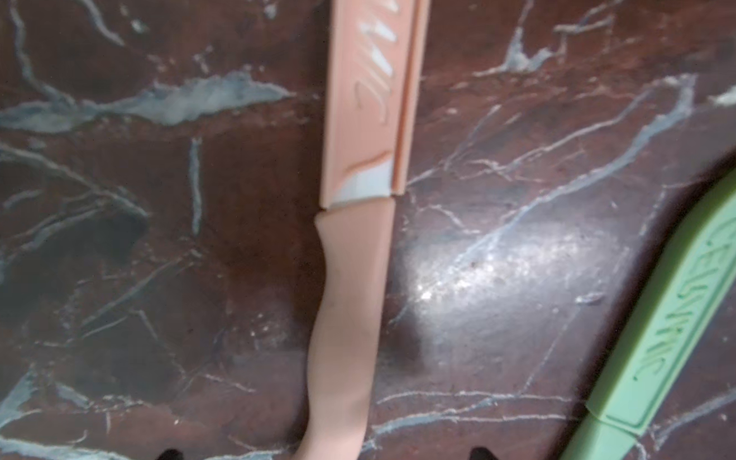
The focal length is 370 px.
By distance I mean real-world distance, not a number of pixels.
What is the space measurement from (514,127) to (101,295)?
112mm

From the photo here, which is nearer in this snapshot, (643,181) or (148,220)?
(148,220)

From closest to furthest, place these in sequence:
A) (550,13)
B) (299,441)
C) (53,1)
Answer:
(53,1) → (550,13) → (299,441)

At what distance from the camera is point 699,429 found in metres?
0.145

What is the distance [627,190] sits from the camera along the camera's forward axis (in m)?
0.109

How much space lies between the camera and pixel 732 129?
0.109 metres

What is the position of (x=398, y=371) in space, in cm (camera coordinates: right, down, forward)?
(0.8, 4.1, 11.4)

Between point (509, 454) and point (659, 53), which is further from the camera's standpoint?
point (509, 454)

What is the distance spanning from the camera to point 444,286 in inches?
4.24

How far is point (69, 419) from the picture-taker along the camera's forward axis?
0.322ft

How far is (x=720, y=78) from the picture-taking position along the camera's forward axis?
104 mm

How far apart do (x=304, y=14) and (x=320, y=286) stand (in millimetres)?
60

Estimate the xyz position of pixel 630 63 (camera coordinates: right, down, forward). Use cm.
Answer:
(6.0, -3.6, 9.8)

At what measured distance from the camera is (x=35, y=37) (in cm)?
7.2

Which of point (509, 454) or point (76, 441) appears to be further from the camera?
point (509, 454)

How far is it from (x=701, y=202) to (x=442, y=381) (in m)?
0.083

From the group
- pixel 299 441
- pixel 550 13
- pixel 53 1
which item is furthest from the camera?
pixel 299 441

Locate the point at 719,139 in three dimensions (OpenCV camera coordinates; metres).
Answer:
(0.089, -0.021, 0.109)

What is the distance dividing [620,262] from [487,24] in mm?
73

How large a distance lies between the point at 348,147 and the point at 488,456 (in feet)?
0.246

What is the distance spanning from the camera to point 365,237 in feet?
0.301

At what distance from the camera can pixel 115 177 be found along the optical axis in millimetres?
82

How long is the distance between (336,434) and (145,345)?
0.059 meters
